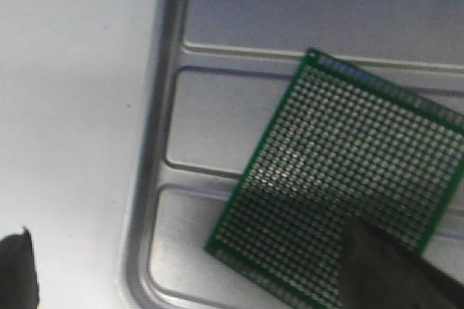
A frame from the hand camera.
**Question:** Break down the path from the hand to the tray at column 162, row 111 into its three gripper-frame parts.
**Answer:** left by 1.0 cm, then up by 1.2 cm, then forward by 7.9 cm

